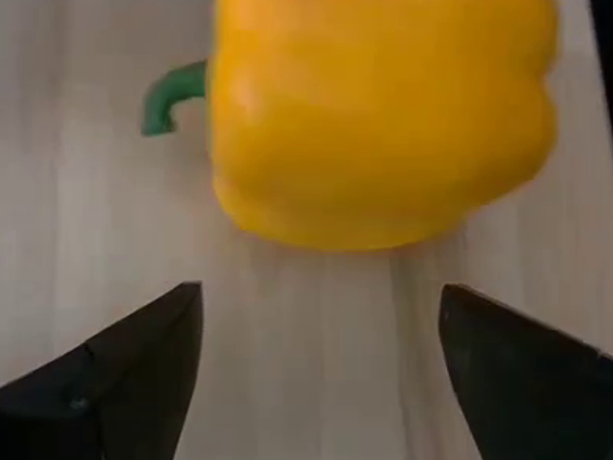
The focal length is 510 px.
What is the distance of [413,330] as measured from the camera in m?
0.156

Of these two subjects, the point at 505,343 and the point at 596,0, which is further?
the point at 596,0

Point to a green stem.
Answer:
[172, 97]

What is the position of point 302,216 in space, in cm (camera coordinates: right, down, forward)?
(-0.1, -0.3, 10.5)

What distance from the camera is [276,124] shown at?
0.084 meters

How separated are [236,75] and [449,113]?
0.036 metres

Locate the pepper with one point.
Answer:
[376, 79]

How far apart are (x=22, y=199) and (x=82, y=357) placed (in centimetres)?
7.5

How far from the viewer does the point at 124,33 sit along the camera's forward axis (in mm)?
140

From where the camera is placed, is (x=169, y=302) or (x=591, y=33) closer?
(x=169, y=302)

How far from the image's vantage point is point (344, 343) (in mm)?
149

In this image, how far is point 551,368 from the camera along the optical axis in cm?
6.9

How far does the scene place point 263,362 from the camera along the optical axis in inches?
5.53

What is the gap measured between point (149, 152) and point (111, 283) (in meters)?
0.038

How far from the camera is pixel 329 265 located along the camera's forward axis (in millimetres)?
150

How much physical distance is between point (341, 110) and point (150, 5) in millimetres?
92

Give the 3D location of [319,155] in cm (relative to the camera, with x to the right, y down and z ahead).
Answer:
(0.2, -1.3, 8.7)

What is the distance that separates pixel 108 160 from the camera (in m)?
0.134

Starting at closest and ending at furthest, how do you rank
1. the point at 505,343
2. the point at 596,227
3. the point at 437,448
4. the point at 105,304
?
the point at 505,343
the point at 105,304
the point at 437,448
the point at 596,227
